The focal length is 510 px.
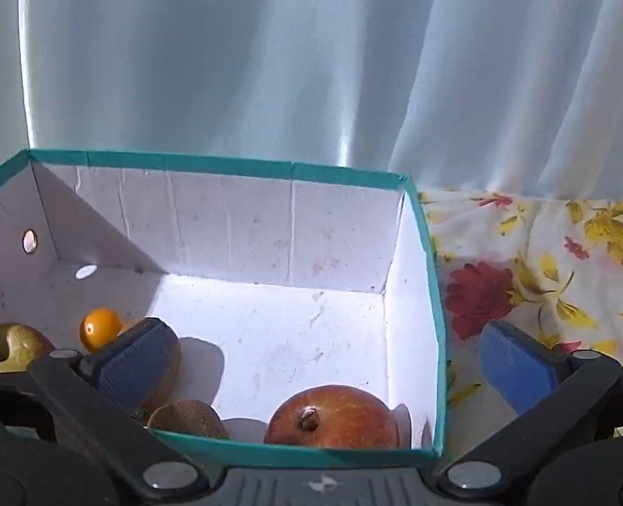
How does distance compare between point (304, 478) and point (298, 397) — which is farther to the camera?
point (298, 397)

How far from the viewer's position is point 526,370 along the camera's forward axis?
0.104 meters

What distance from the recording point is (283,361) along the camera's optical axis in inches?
13.46

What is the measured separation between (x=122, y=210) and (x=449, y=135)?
299 mm

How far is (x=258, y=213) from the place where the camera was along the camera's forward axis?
361 mm

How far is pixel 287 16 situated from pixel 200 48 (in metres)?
0.078

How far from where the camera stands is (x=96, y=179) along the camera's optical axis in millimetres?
351

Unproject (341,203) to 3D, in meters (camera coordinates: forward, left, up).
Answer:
(0.349, -0.021, 0.033)

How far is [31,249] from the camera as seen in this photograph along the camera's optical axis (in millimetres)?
366

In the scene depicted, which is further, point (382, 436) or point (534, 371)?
point (382, 436)

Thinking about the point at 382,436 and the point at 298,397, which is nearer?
the point at 382,436

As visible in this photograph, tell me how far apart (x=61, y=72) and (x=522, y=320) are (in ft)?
1.402

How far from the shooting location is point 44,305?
363 mm

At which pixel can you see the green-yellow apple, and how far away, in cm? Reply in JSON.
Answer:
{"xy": [9, 347], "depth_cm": 26.0}

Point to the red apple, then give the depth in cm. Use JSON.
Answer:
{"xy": [334, 419], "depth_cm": 24.6}

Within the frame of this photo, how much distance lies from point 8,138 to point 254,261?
0.909 ft

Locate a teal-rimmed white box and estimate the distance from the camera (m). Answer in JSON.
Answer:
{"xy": [211, 166], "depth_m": 0.341}

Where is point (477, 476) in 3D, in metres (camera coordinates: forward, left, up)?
(0.058, -0.020, -0.029)

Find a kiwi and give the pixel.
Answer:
[189, 417]

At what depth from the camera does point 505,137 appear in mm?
470

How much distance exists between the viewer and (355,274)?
0.386 meters
